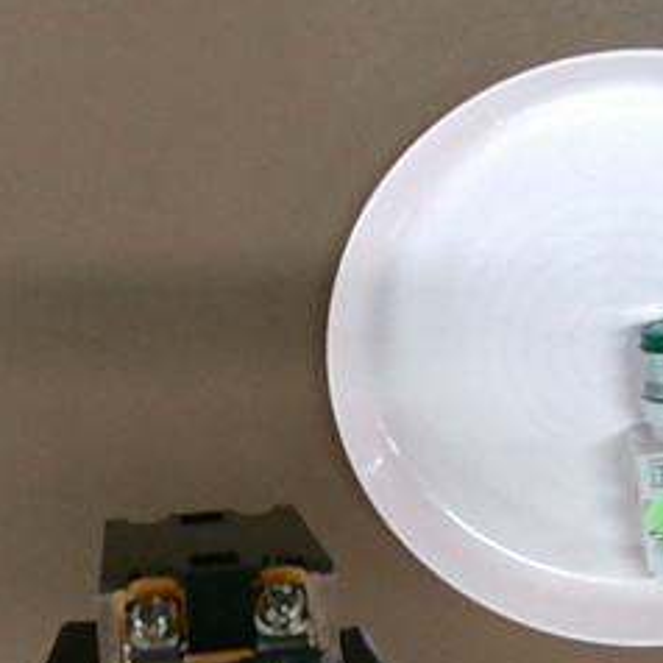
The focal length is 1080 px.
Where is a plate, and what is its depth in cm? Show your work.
Pixel: (614, 190)
Edges: (644, 51), (644, 644)
Apparent size = 644 - 51 = 593 px
Actual size ≈ 18.5 cm
Distance = focal length × actual size / apparent size = 1080 × 18.5 / 593 = 33.7 cm
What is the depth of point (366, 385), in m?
0.348
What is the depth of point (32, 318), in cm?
38.3
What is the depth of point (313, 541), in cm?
14.3
